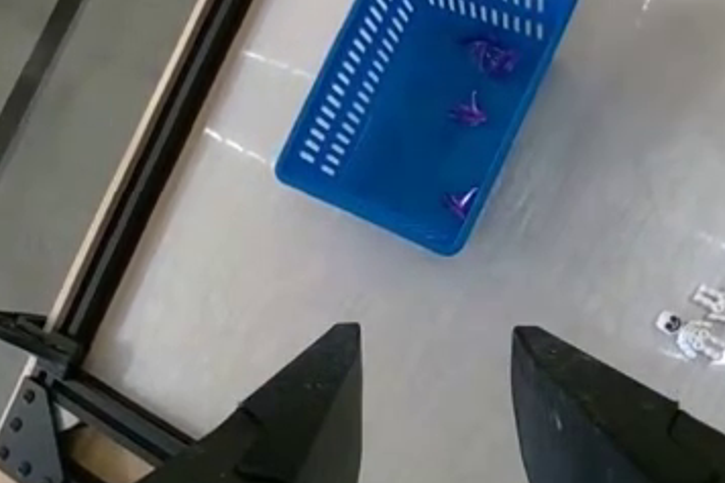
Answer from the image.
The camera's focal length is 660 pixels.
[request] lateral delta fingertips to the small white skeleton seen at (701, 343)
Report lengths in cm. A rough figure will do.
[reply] 15 centimeters to the right.
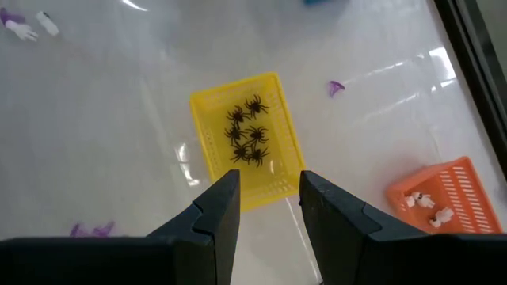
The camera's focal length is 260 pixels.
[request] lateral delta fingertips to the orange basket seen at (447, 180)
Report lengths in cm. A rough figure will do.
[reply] 28 centimeters to the right.
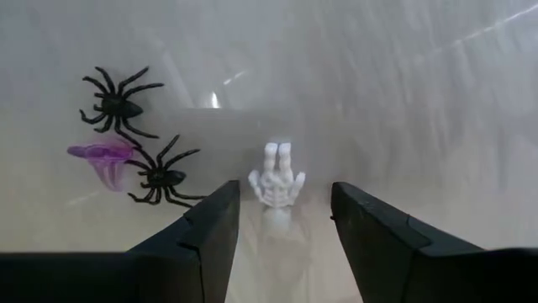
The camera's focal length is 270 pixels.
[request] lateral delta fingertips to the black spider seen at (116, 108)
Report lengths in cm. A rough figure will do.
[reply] 7 centimeters to the left.
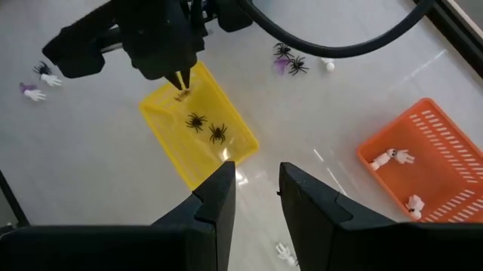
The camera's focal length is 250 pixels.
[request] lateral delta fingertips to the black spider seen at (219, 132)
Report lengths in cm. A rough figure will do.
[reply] 4 centimeters to the left.
